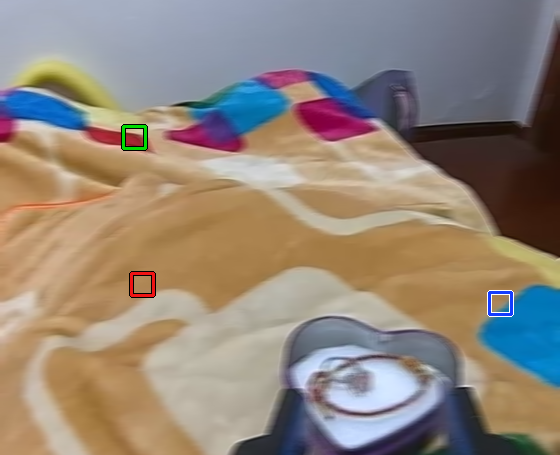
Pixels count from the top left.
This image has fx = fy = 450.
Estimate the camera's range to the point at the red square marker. 31.6 cm
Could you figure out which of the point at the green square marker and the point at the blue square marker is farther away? the point at the green square marker
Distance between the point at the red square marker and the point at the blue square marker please 26.5 cm
